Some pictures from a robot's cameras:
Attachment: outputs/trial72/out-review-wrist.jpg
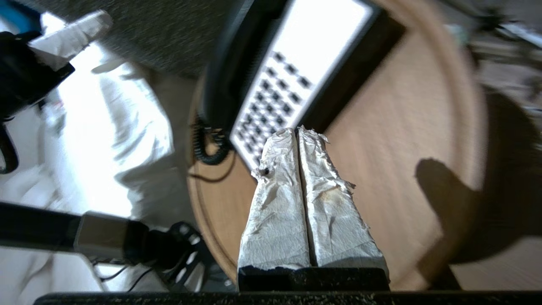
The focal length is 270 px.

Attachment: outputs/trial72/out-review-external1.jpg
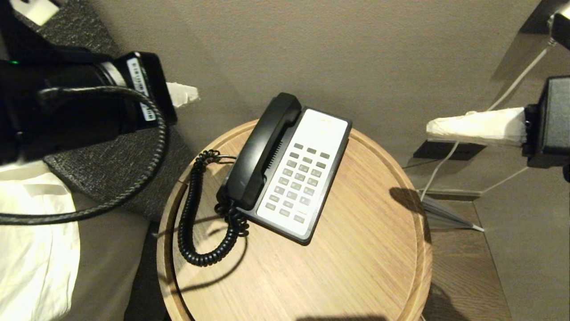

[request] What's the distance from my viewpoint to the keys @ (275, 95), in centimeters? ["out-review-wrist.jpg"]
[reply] 27.9 centimeters
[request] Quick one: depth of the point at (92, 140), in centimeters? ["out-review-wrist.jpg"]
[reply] 60.9 centimeters
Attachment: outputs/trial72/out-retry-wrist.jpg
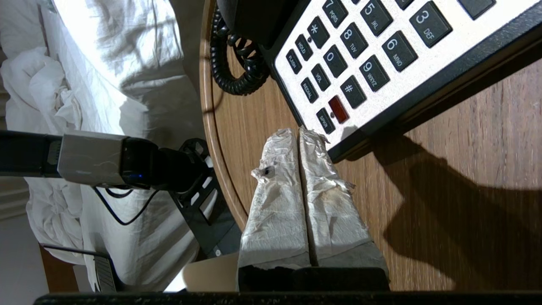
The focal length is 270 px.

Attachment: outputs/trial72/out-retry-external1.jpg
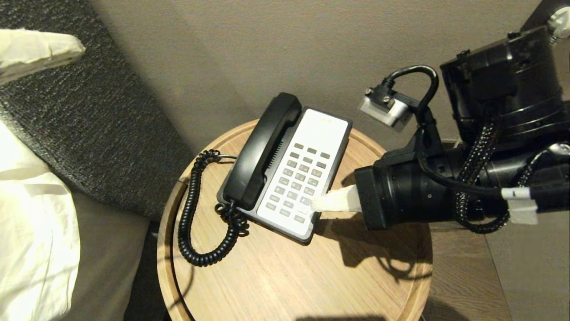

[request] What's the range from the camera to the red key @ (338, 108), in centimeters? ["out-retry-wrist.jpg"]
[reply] 15.3 centimeters
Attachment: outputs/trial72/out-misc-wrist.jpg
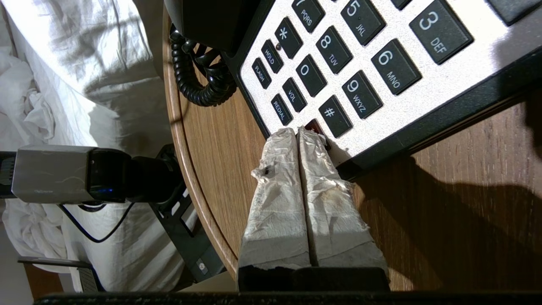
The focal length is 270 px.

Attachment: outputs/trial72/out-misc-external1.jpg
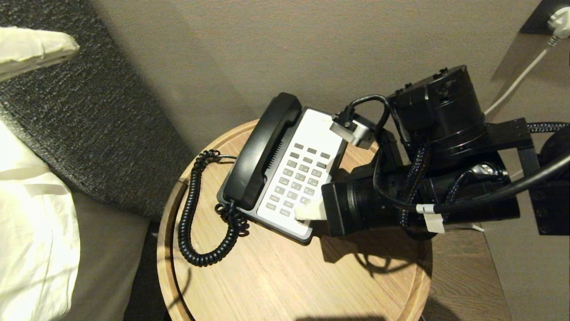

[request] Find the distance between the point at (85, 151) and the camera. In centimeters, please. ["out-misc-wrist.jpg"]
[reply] 39.2 centimeters
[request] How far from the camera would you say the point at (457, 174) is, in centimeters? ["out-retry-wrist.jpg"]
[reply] 14.4 centimeters
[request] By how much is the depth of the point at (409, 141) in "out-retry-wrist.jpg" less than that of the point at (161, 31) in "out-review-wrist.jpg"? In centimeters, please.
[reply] 35.9 centimeters
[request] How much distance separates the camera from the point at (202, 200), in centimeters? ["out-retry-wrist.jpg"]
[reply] 56.0 centimeters
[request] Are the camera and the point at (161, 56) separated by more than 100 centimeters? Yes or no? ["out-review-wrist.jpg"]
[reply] no
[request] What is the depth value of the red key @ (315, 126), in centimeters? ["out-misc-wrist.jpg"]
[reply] 12.1 centimeters
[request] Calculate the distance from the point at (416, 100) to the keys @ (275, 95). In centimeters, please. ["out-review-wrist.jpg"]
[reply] 12.9 centimeters
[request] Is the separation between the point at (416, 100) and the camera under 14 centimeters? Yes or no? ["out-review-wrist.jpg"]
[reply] no
